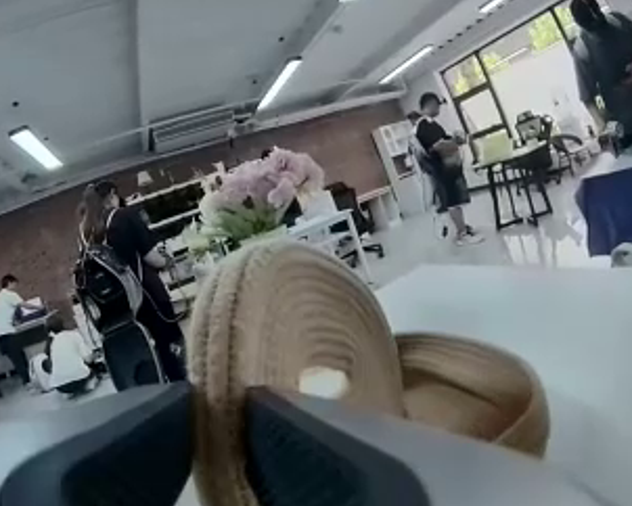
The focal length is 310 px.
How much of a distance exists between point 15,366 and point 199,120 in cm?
417.3

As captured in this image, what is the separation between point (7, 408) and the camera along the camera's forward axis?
80.51 inches

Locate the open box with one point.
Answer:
(476, 392)

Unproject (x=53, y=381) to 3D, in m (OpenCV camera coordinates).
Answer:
(-2.255, 1.233, 2.074)

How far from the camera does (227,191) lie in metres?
0.417

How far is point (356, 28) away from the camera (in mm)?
3455

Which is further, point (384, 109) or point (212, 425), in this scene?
point (384, 109)

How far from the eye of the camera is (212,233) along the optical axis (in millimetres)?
474

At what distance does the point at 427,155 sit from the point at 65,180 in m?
4.662

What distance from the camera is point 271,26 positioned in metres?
2.848

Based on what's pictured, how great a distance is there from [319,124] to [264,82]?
112.6cm

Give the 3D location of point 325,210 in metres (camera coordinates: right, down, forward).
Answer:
(0.098, -0.415, 3.109)

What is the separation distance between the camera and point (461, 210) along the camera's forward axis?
3.326m

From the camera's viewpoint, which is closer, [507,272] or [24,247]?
[507,272]

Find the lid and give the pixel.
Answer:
[285,316]

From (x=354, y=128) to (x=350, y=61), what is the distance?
1066 millimetres

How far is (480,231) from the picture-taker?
3526mm

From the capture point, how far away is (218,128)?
433.4 centimetres

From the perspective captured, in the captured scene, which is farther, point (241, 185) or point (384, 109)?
point (384, 109)
